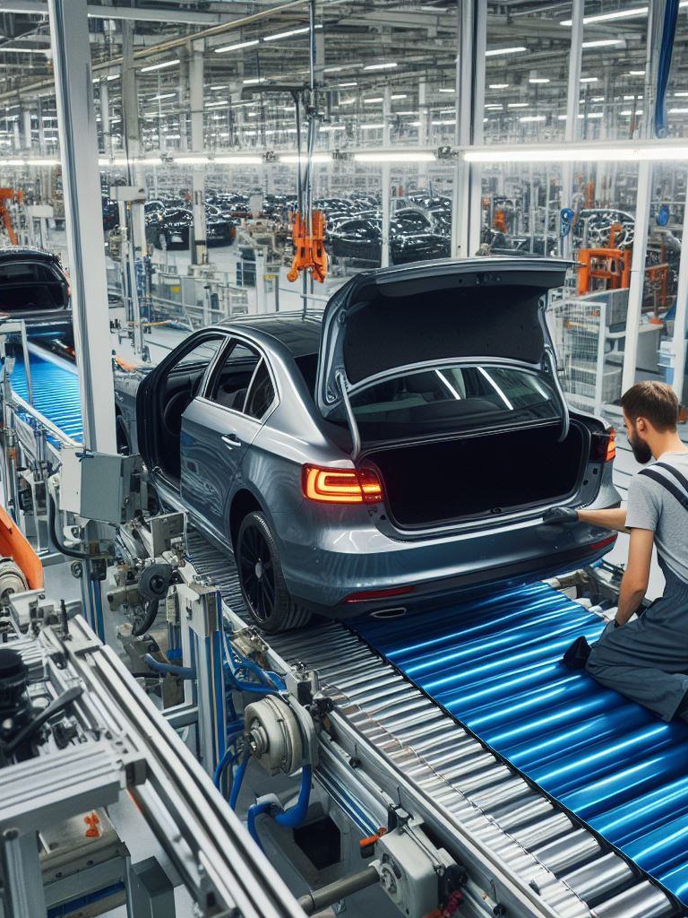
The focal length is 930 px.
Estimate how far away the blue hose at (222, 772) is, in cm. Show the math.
Edge pixels: (231, 746), (217, 789)
Actual size ≈ 16.8 cm
Size in pixels = √((231 - 217)² + (789 - 746)²) = 45 px
Distance from the camera = focal length · actual size / size in pixels = 930 · 16.8 / 45 = 347.2 cm
